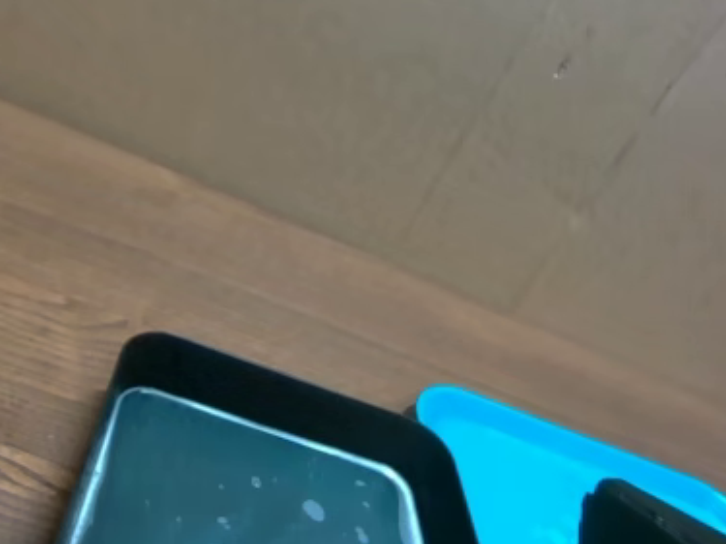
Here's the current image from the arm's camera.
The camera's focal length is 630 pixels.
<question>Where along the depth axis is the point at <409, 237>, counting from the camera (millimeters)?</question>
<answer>653 millimeters</answer>
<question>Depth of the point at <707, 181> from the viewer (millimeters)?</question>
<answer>650 millimeters</answer>
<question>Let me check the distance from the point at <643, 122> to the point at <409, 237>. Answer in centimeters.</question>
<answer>23.7 centimeters</answer>
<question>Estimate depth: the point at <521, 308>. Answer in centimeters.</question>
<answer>70.0 centimeters</answer>
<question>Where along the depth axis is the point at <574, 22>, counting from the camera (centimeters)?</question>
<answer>57.4 centimeters</answer>
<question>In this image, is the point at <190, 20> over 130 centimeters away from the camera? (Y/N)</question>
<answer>N</answer>
